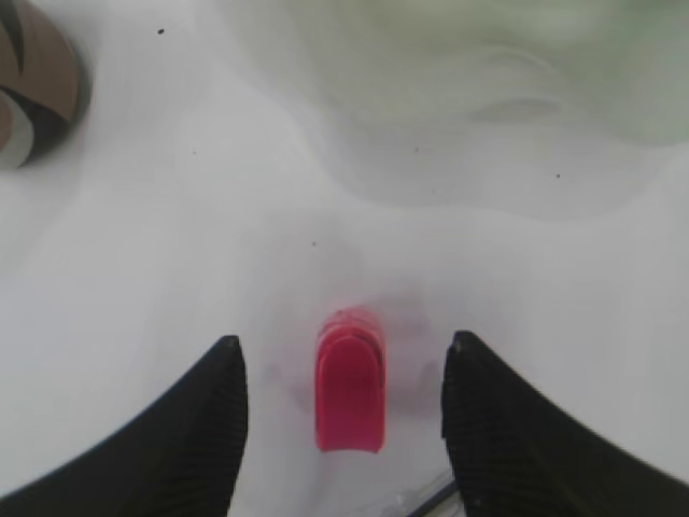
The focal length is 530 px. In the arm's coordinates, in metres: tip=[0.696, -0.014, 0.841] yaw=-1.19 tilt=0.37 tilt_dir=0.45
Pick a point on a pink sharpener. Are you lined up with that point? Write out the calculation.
Pink sharpener: at (351, 392)
Spot straight below the gripper: (342, 328)
Gap right in the image ≈ 0.002 m
Gap up in the image ≈ -0.016 m
Image right, in the arm's axes = (cos(yaw), sin(yaw)) = (cos(-1.19), sin(-1.19)) = (0.372, -0.928)
Image up, in the arm's axes = (-sin(yaw), cos(yaw)) = (0.928, 0.372)
Move = gap right * image right + gap up * image up = 0.002 * (0.372, -0.928) + (-0.016) * (0.928, 0.372) = (-0.014, -0.008) m
New position = tip + move = (0.696, -0.014) + (-0.014, -0.008) = (0.682, -0.022) m
Length of the move = sqrt((-0.014)^2 + (-0.008)^2) = 0.016 m
Lined up (within 0.02 m)? 0.016 < 0.02, so yes
